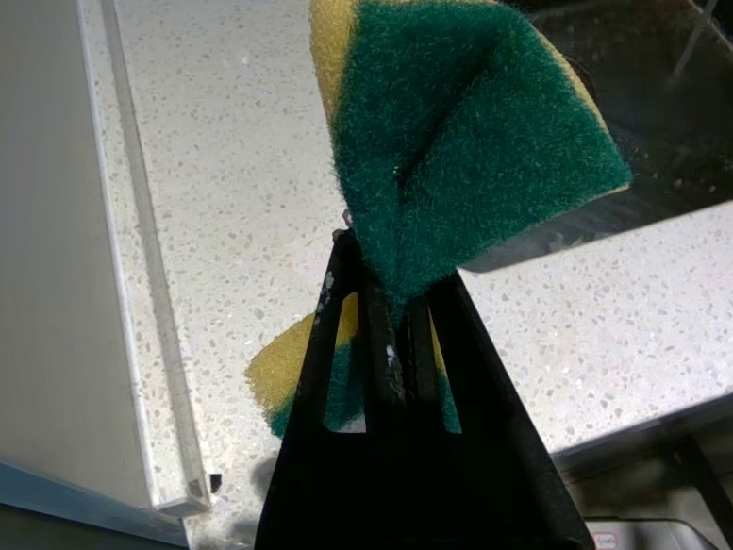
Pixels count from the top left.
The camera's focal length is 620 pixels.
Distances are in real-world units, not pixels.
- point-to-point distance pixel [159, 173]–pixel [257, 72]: 10.2 centimeters
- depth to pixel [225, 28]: 42.8 centimeters
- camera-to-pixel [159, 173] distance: 36.9 centimeters
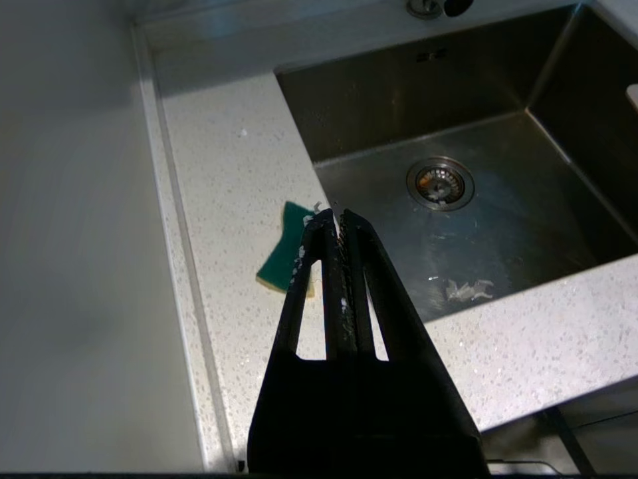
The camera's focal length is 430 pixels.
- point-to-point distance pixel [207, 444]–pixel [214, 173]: 30.0 centimeters
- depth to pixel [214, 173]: 50.3 centimeters
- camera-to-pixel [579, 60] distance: 74.2 centimeters
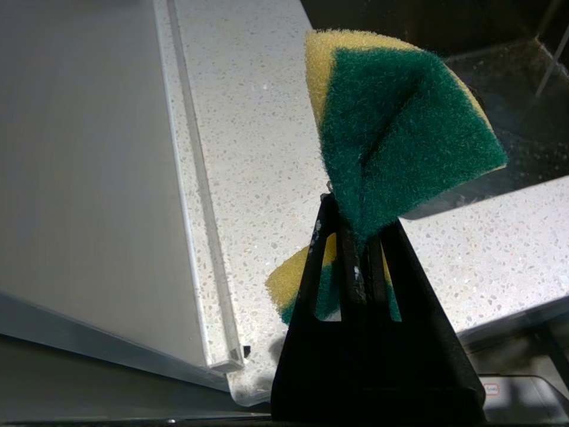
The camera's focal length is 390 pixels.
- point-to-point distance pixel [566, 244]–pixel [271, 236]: 25.8 centimeters
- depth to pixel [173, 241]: 26.9 centimeters
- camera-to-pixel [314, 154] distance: 38.3 centimeters
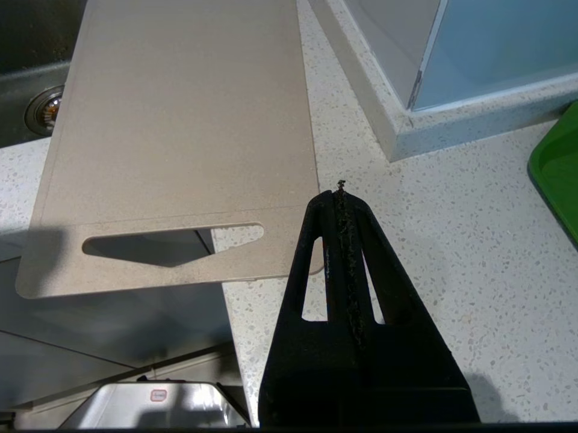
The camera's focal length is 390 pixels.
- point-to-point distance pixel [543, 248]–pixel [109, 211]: 36.0 centimeters
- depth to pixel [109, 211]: 33.8 centimeters
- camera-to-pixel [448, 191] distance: 33.2 centimeters
